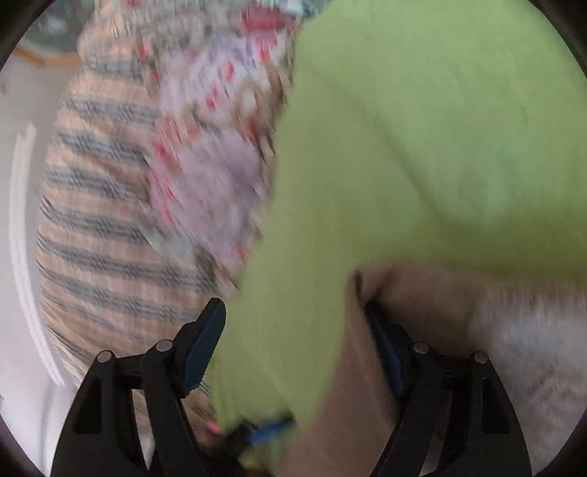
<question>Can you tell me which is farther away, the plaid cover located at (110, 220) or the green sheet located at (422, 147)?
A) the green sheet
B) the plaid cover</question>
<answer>B</answer>
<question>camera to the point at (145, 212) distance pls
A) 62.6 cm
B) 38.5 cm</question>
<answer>B</answer>
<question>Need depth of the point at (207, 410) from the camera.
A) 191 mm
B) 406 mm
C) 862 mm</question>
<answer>B</answer>
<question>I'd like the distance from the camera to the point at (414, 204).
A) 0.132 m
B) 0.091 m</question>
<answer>B</answer>
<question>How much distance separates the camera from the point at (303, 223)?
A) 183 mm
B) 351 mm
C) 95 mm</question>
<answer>A</answer>
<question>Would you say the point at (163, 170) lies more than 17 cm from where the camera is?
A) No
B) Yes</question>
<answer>B</answer>
